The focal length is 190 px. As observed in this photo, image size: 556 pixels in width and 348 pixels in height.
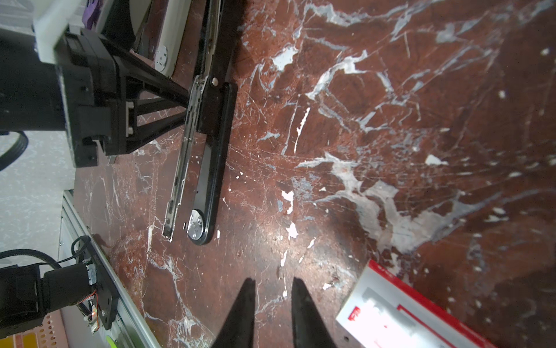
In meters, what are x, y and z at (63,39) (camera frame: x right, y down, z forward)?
(-0.131, -0.081, 0.124)

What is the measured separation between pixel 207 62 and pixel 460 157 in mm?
180

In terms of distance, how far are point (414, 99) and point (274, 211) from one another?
0.112 metres

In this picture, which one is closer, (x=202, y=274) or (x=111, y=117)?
(x=111, y=117)

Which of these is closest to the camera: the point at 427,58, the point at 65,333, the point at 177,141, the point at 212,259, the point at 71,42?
the point at 427,58

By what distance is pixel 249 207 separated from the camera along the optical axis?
0.564 feet

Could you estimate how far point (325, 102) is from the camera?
0.134m

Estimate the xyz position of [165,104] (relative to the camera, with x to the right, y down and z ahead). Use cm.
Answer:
(-11.2, -7.1, 20.8)

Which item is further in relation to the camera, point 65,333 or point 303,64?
point 65,333

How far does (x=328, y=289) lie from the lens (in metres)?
0.132

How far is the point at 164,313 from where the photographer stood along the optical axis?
0.818ft

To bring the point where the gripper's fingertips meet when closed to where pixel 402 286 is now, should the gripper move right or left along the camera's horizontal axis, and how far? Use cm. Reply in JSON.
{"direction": "right", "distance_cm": 7.2}

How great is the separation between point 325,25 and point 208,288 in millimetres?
240

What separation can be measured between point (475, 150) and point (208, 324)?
248mm

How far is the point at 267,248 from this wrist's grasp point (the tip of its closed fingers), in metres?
0.067

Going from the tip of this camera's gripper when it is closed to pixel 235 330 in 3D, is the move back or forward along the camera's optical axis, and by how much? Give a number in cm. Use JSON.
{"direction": "back", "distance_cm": 3.1}

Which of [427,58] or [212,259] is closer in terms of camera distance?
[427,58]

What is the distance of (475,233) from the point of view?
0.307 ft

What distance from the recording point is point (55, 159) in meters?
0.519

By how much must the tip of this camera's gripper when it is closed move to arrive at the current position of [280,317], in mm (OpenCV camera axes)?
(8, 53, 59)

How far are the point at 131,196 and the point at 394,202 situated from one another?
13.59 inches

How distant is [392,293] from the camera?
0.102 m

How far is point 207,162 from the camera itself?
196mm

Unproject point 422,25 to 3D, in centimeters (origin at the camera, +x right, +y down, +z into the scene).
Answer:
(8.2, -7.5, 10.5)

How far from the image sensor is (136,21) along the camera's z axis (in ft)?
0.647

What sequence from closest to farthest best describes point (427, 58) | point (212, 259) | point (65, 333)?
1. point (427, 58)
2. point (212, 259)
3. point (65, 333)

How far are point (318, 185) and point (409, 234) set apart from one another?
0.188 ft
